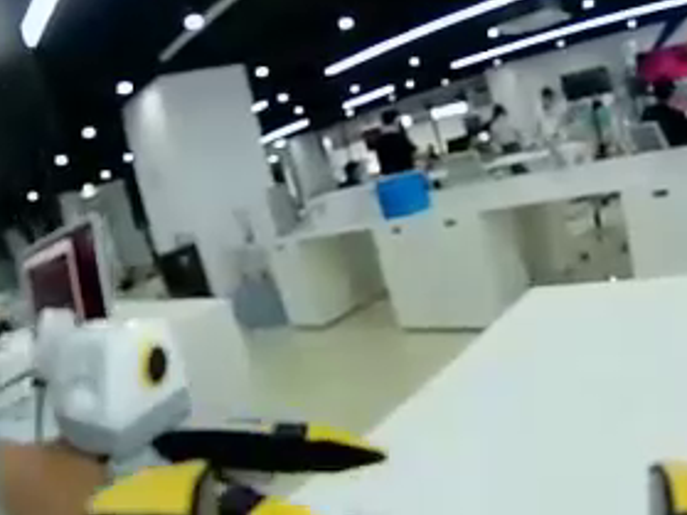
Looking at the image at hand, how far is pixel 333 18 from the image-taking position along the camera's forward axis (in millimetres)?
4706

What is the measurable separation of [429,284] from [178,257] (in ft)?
8.659

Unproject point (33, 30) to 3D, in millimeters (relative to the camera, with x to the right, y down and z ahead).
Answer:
(-1954, -1319, 2494)

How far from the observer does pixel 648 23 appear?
4.529 metres

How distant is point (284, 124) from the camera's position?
205.61 inches

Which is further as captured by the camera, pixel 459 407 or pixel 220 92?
pixel 220 92

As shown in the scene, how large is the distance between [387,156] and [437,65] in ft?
3.734

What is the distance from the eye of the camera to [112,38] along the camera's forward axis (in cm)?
368.5

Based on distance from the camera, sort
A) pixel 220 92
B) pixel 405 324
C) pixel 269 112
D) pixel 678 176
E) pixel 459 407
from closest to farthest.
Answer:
pixel 459 407 → pixel 678 176 → pixel 405 324 → pixel 220 92 → pixel 269 112

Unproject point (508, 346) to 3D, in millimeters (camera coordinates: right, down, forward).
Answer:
(294, 162, 884)

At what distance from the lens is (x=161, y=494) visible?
9.7 cm

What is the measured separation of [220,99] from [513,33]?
3038mm

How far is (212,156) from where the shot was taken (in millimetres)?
4658

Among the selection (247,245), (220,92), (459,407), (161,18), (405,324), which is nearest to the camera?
(459,407)

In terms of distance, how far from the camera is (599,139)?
4.773 m

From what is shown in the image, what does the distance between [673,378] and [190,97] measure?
4746 millimetres

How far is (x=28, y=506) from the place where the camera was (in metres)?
0.237

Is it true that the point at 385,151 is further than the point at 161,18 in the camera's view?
Yes

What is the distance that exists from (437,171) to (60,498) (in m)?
4.932

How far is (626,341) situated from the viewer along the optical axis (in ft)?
2.408

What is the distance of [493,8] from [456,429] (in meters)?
5.020

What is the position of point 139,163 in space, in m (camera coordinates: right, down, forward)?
(-2.090, -0.913, 4.857)
